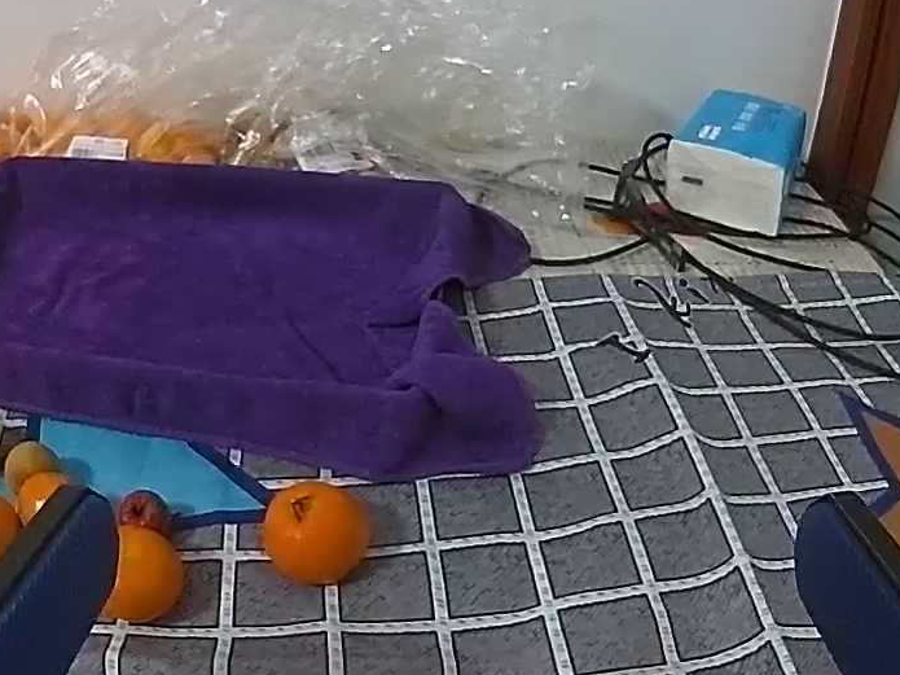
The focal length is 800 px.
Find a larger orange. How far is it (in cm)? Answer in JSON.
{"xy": [315, 526], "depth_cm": 29.1}
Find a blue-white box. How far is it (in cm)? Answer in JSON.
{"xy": [733, 163], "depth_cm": 54.0}
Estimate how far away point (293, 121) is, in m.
0.560
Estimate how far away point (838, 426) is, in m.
0.385
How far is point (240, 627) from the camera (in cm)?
27.8
